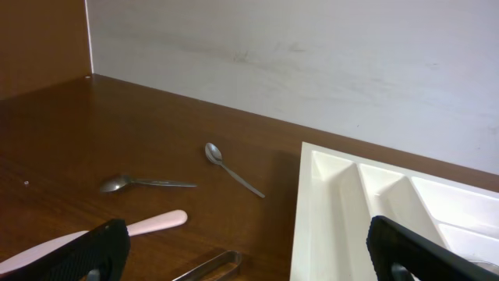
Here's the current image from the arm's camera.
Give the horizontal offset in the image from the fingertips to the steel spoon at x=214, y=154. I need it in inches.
2.5 to the left
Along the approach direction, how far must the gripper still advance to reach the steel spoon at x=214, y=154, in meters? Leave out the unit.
0.312
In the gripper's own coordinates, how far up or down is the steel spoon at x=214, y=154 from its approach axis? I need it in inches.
5.6 down
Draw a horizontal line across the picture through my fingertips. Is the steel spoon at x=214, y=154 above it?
yes
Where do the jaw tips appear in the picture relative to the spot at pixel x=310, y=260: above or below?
above
